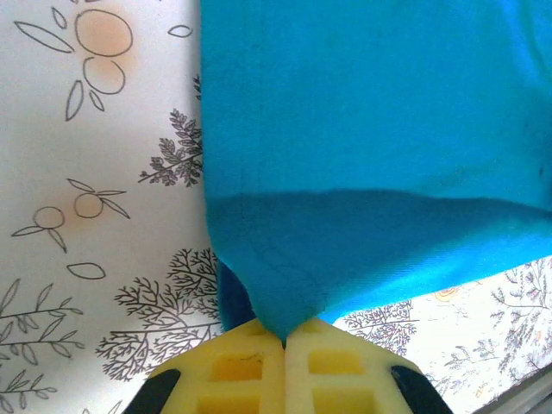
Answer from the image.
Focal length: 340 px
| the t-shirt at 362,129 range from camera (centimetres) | 13 |
